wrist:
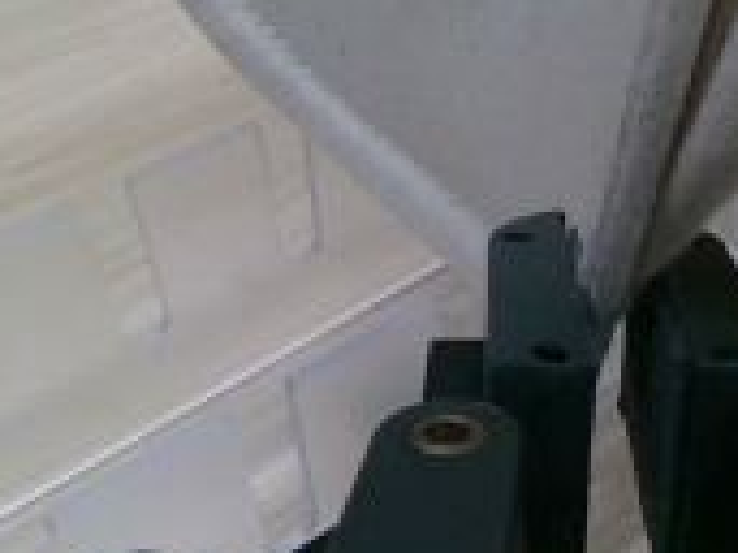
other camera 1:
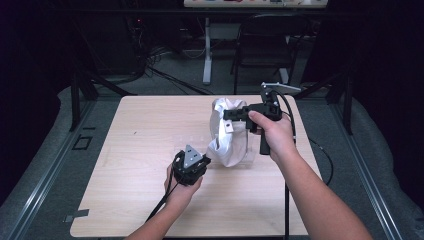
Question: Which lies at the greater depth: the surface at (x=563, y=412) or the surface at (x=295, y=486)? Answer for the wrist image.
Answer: The surface at (x=295, y=486).

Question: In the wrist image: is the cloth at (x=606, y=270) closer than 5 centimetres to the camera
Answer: No.

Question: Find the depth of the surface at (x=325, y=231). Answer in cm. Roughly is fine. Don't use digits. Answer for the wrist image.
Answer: Twenty-four centimetres.

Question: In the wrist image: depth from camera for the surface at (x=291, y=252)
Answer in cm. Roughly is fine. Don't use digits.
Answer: Twenty-three centimetres.

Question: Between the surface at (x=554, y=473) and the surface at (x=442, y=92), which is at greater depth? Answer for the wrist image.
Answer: The surface at (x=442, y=92).

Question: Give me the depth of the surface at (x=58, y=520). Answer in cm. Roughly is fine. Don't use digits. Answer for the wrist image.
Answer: Fourteen centimetres.

